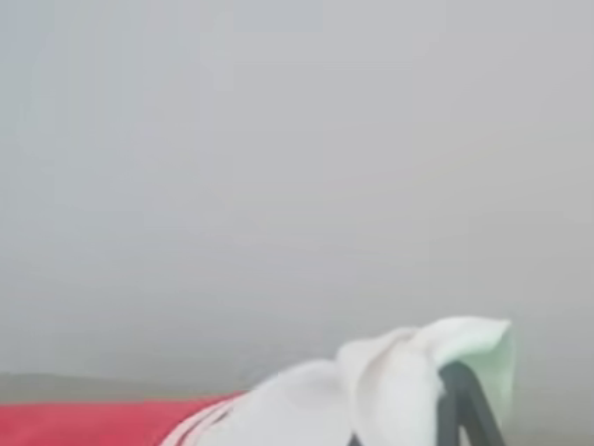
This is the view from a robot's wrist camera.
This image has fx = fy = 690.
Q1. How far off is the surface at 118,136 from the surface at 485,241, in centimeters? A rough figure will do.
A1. 32 cm

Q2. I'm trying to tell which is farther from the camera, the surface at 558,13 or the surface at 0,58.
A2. the surface at 0,58

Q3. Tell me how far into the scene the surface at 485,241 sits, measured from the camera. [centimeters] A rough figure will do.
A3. 54 cm

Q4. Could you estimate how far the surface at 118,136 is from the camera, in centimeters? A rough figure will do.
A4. 63 cm

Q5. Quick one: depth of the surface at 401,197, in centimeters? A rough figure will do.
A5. 55 cm

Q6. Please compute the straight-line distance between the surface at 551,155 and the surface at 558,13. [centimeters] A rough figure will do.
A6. 10 cm

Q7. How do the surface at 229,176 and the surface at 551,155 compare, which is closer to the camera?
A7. the surface at 551,155

